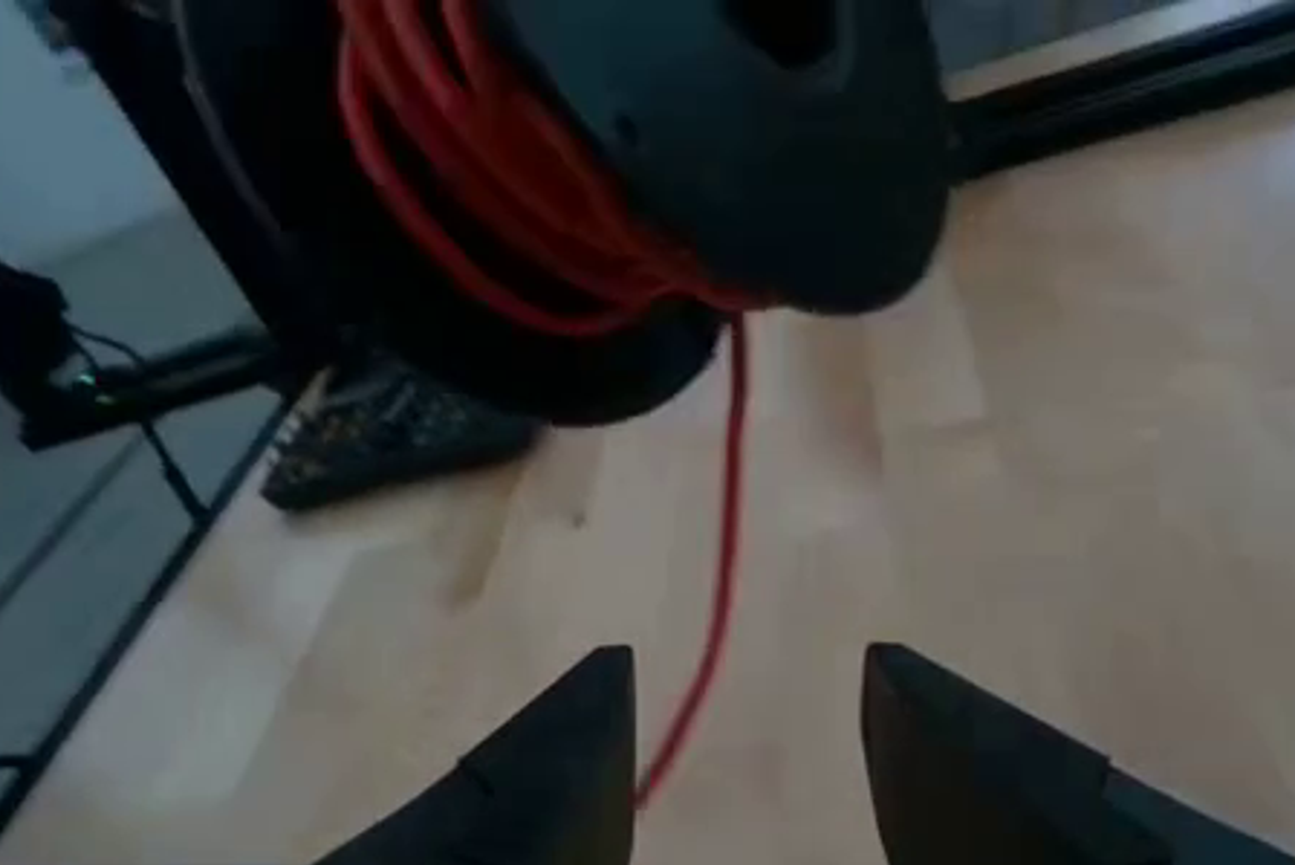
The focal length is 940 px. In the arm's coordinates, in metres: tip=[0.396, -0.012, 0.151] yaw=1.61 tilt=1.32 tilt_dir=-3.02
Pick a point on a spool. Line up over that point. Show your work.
Spool: pixel (622, 146)
Spot straight below the gripper: (749, 684)
Gap right in the picture: about 0.007 m (measured in the arm's xy plane; from this camera angle, the point appears left of the landing spot)
Gap up in the picture: about -0.003 m
Picture right, in the arm's axes = (cos(yaw), sin(yaw)) = (cos(1.61), sin(1.61)) = (-0.039, 0.999)
Picture up, in the arm's axes = (-sin(yaw), cos(yaw)) = (-0.999, -0.039)
Move = gap right * picture right + gap up * picture up = 0.007 * (-0.039, 0.999) + (-0.003) * (-0.999, -0.039) = (0.003, 0.007) m
Target = tip + move = (0.396, -0.012) + (0.003, 0.007) = (0.399, -0.005) m
Distance to move = sqrt(0.003^2 + 0.007^2) = 0.008 m
Lined up to begin with (within 0.02 m)? 0.008 < 0.02, so yes
